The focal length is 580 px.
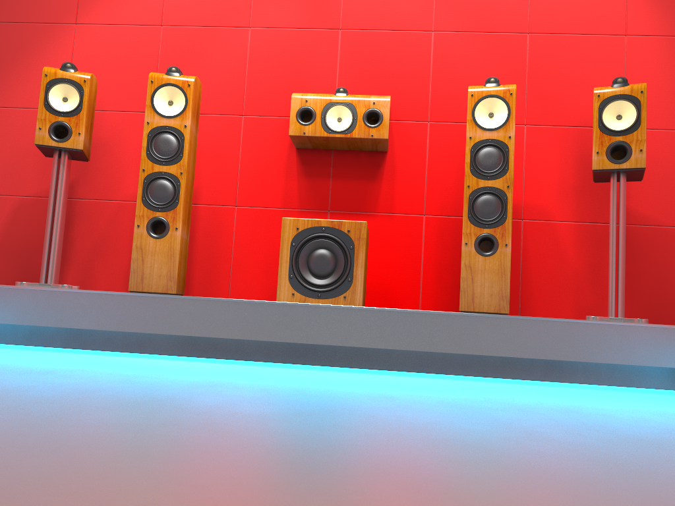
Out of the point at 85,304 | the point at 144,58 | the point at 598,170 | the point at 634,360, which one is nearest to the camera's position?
the point at 634,360

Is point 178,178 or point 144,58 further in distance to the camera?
point 144,58

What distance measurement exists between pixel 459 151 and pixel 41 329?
2.17 m

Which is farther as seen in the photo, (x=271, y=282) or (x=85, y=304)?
(x=271, y=282)

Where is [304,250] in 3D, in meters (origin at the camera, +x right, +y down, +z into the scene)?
(-0.14, -0.01, 2.45)

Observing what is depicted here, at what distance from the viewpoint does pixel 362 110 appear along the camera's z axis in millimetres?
2884

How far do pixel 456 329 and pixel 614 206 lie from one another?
0.92m

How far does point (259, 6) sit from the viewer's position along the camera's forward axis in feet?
10.6

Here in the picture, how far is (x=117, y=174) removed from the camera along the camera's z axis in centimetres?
319

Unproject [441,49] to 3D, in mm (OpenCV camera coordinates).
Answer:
(555, -1086, 3122)

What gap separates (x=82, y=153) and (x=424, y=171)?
1.68 meters

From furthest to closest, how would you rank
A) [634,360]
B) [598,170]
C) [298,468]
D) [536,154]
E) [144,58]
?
[144,58], [536,154], [598,170], [634,360], [298,468]

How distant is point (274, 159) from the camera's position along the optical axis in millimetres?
3131

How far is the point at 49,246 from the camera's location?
2674 mm

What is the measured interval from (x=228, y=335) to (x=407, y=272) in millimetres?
1109

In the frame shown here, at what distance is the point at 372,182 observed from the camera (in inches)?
121

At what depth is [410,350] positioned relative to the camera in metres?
2.40

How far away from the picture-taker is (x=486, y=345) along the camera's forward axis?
2179mm

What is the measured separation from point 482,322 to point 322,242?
0.72m

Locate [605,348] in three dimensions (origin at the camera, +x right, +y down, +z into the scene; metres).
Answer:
(0.98, 0.35, 2.15)

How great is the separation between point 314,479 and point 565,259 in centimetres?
247

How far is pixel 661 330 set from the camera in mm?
2136

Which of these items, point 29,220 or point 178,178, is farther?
point 29,220
